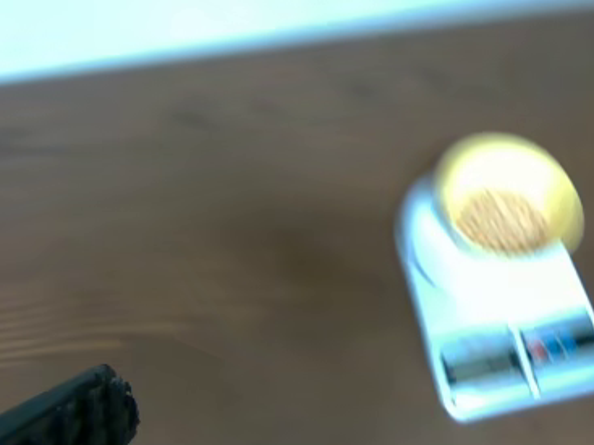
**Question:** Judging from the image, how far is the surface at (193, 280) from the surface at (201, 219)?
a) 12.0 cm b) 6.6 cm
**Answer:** b) 6.6 cm

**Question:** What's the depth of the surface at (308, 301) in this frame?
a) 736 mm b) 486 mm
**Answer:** b) 486 mm

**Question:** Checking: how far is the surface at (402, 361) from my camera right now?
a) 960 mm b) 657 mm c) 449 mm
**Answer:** c) 449 mm

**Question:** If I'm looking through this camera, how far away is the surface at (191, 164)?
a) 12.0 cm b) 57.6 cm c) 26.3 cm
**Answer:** b) 57.6 cm

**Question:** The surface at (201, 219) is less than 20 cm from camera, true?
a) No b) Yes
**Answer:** a) No

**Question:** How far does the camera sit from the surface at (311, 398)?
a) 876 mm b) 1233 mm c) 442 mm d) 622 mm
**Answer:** c) 442 mm

